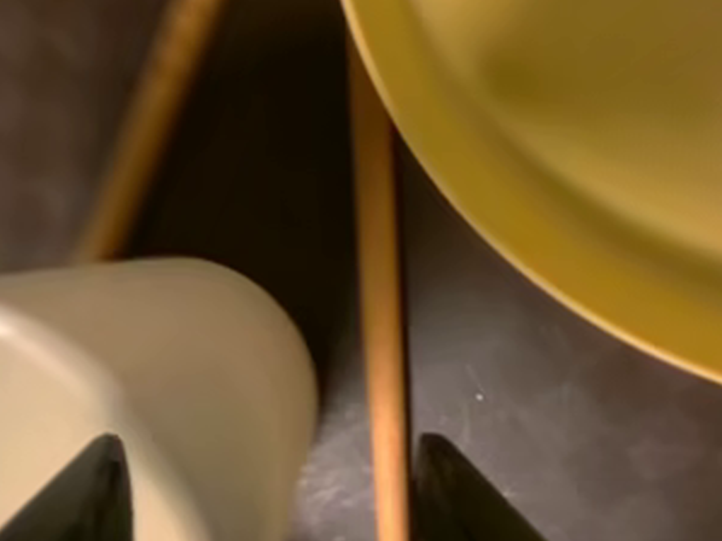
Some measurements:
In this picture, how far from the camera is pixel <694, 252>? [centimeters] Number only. 14.6
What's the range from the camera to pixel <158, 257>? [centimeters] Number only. 16.8
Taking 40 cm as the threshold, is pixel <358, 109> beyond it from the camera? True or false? False
